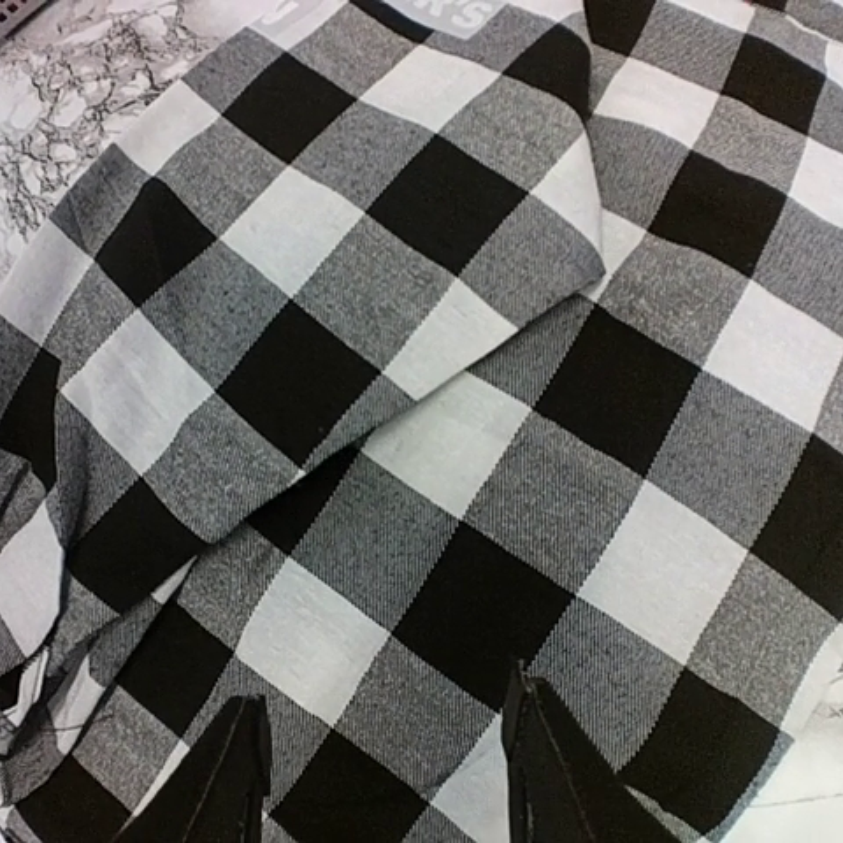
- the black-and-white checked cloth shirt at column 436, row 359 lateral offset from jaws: Right: 2 cm
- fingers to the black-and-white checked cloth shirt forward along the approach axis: 10 cm
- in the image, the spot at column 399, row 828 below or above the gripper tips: Below
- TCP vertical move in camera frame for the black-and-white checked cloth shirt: Up
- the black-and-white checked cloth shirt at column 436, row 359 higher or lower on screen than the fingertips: Higher
